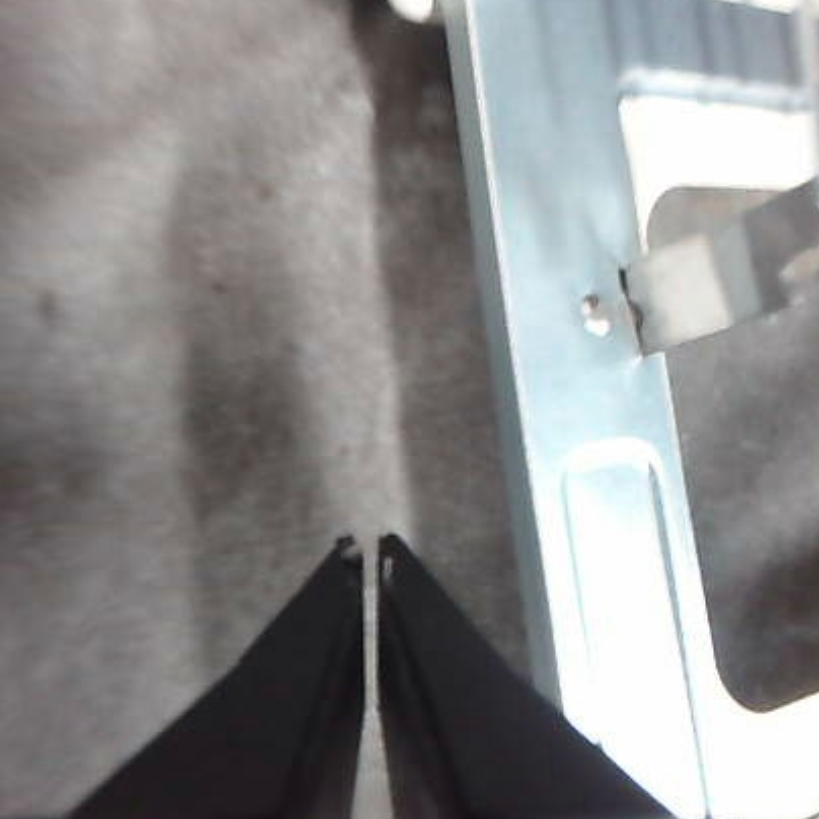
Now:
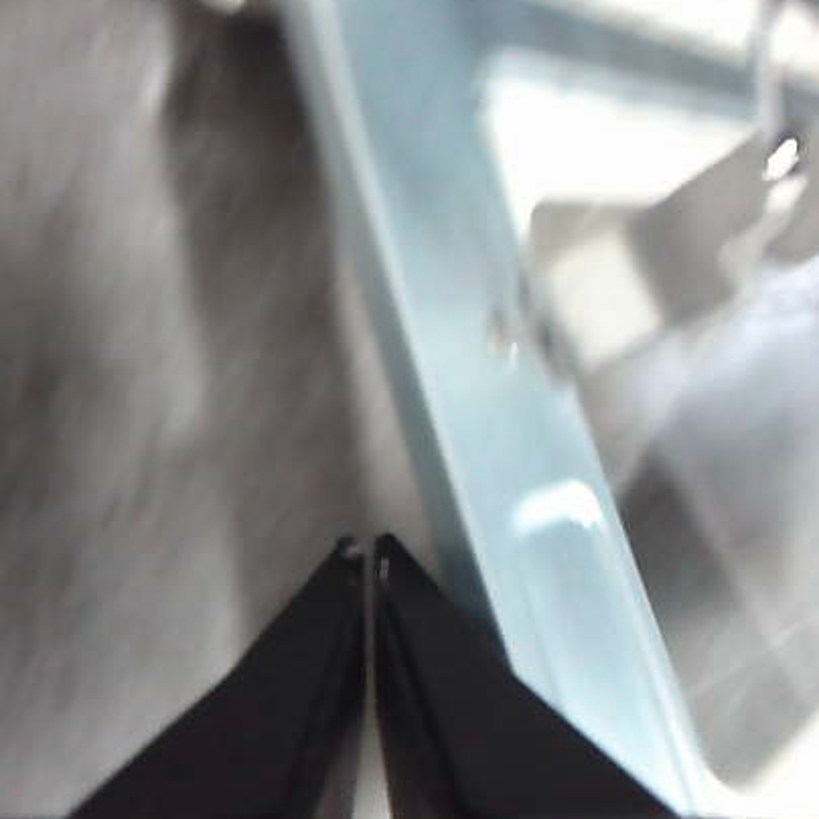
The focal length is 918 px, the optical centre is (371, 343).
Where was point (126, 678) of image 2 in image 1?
hidden
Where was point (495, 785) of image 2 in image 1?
on the gripper
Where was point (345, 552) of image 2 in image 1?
on the gripper
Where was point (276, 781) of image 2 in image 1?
on the gripper
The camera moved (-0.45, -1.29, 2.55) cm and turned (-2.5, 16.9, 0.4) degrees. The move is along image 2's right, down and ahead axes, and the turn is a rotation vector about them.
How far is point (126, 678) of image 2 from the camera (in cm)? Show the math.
In image 1: hidden, so can't triangulate
Depth by eye ≈ 13.9 cm
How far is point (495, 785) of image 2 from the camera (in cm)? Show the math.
In image 1: it moves with the camera, so can't triangulate
Depth by eye ≈ 6.8 cm
